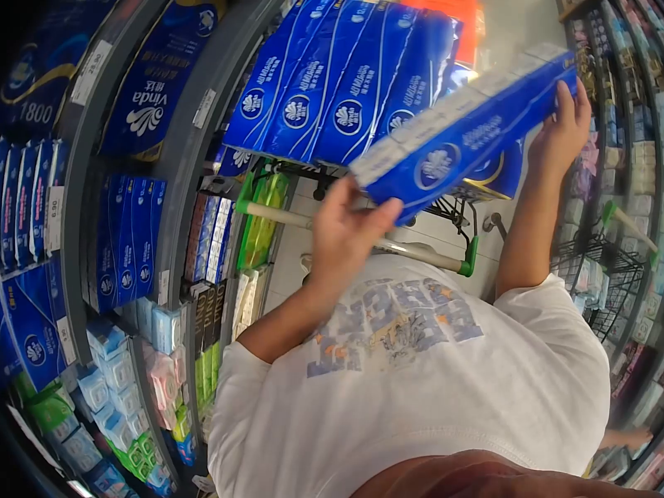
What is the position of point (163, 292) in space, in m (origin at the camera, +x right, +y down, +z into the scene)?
(-0.459, 0.114, 0.576)

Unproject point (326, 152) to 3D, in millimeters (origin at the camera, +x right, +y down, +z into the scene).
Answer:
(-9, -131, 333)

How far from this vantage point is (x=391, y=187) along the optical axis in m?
0.223

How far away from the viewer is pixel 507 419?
127mm

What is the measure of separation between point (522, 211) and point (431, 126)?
17.9cm

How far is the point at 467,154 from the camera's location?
0.214 meters

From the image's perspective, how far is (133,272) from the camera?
1.633 feet

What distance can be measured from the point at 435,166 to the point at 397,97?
160mm

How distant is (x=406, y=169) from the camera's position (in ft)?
0.700

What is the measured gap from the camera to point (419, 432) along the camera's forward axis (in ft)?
0.488

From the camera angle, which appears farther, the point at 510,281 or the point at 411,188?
the point at 510,281

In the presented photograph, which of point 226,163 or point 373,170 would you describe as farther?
point 226,163

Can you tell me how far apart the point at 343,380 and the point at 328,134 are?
0.301 meters

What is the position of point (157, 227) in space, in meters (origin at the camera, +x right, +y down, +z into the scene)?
(-0.470, -0.057, 0.564)

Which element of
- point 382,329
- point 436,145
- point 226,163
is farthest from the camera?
point 226,163

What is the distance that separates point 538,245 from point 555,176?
96mm

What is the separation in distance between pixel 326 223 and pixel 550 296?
291 mm

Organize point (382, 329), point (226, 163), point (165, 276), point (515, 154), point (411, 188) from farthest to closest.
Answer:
point (226, 163) > point (165, 276) > point (515, 154) > point (382, 329) > point (411, 188)

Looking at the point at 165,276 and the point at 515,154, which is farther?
the point at 165,276

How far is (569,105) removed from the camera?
14.9cm

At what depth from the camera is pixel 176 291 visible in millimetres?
609

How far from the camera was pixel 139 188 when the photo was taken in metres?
0.451

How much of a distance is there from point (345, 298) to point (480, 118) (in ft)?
0.908
